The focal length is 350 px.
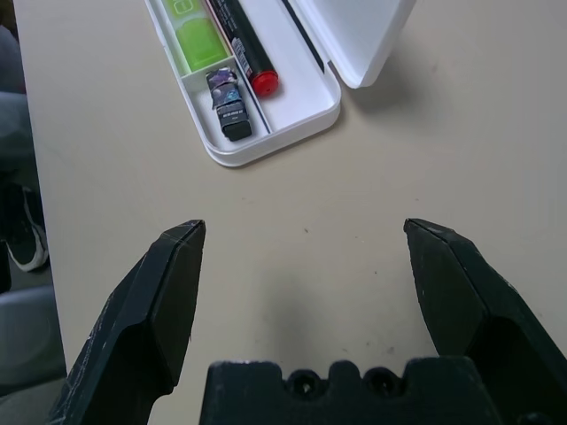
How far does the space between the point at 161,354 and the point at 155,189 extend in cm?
14.3

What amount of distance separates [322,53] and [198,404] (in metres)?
0.202

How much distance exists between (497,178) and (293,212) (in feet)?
0.369

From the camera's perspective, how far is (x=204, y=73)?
0.703 ft

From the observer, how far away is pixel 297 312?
179mm

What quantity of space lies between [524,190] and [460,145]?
0.134 ft

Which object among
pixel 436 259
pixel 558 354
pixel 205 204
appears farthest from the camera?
pixel 205 204

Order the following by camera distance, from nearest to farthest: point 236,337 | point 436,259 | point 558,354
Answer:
point 558,354 < point 436,259 < point 236,337

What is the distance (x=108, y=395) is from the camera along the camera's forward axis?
65 millimetres

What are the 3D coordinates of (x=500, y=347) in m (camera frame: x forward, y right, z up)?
(0.076, 0.049, -0.030)

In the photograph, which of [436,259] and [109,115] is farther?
[109,115]

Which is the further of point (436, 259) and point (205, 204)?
point (205, 204)

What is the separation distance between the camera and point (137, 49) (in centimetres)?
24.0

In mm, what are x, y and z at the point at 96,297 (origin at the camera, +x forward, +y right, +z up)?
(190, -100, -47)

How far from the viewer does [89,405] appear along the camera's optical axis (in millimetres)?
59

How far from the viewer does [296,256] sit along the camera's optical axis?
0.616 feet

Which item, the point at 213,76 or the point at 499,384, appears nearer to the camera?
the point at 499,384

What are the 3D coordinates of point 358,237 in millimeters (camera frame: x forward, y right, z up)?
(187, 43, -14)

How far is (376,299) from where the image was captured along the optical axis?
0.177 m

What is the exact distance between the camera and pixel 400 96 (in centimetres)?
21.2

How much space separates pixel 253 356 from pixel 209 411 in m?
0.124

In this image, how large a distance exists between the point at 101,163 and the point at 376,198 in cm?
16.7

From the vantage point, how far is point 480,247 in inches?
7.08
